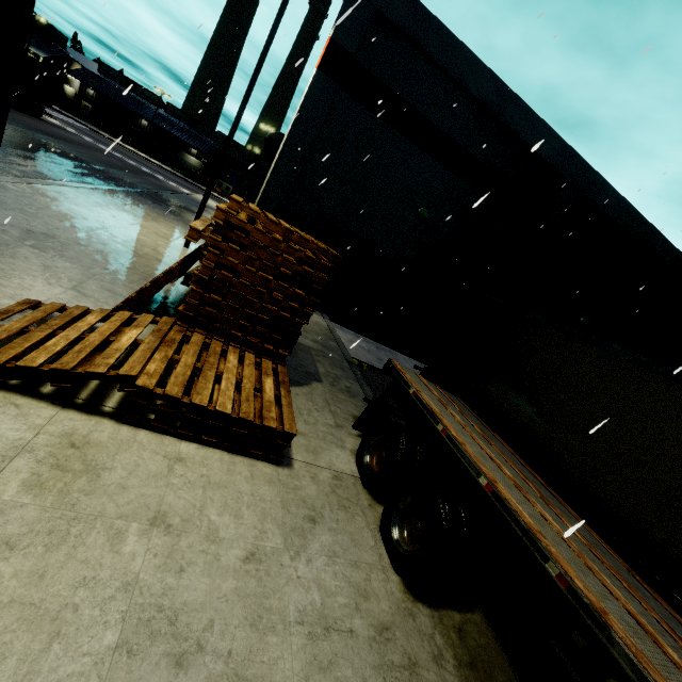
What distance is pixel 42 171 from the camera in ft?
43.8

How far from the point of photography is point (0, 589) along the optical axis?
2.16 meters

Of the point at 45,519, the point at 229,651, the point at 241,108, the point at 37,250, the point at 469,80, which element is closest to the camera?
the point at 229,651

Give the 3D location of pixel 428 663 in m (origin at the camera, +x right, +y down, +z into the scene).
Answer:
(0.81, 2.97, 3.14)

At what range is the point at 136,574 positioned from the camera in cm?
261

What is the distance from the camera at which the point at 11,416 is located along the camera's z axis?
10.6 ft

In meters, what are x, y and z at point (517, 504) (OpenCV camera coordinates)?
(1.86, 1.73, 3.60)

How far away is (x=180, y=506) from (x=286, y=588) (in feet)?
4.10

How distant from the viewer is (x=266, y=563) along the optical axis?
10.6ft

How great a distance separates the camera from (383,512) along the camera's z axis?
14.7 feet

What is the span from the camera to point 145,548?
2803 millimetres

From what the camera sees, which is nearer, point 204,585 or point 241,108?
point 204,585

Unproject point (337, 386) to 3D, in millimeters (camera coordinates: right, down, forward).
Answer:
(-88, 1068, 8039)

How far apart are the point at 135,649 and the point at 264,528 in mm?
1437

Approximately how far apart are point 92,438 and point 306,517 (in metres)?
2.43

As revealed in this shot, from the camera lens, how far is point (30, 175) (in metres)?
12.0

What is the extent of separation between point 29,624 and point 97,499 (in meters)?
0.97

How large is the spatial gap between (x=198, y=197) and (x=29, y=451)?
37848mm

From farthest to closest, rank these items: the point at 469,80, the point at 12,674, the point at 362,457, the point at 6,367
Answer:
1. the point at 469,80
2. the point at 362,457
3. the point at 6,367
4. the point at 12,674

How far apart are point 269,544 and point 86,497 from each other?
1.69 metres

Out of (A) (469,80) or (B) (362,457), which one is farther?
(A) (469,80)

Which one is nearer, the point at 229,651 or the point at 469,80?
the point at 229,651

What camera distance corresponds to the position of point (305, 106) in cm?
1171
